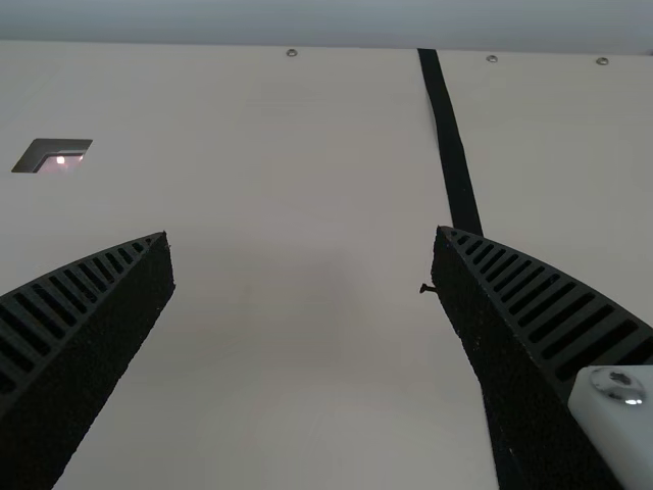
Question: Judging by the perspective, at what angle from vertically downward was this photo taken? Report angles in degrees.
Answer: 36

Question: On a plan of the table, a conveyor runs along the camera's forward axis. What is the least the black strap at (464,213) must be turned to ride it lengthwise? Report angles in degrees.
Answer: 2

